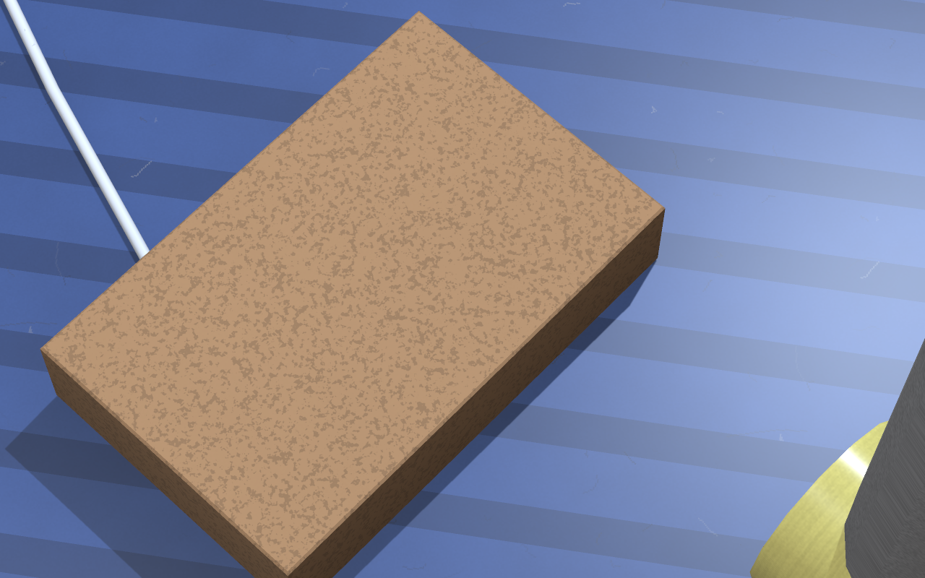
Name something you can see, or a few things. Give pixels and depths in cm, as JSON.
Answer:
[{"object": "box", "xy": [355, 305], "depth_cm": 73.7}]

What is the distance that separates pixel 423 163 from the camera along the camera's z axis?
2.489ft

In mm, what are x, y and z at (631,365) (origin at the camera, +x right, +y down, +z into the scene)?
(52, 23, 767)

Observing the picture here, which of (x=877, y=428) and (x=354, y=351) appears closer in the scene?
(x=877, y=428)

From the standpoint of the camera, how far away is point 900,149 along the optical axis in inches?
31.52

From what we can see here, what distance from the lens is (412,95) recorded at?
769 mm

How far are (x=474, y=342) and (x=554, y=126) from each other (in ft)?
0.25

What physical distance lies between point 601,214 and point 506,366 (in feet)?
0.18

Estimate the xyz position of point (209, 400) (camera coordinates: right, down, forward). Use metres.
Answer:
(-0.073, 0.032, 0.724)

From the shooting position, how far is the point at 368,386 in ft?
2.38

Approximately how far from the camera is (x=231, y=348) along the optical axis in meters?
0.73

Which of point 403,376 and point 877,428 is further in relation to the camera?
point 403,376

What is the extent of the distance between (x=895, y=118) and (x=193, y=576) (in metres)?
0.27

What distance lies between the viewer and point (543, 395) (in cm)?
76.2

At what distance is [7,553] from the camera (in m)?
0.74

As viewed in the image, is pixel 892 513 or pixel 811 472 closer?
pixel 892 513

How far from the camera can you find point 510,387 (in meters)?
0.75

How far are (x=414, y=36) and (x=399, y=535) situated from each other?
0.513 feet
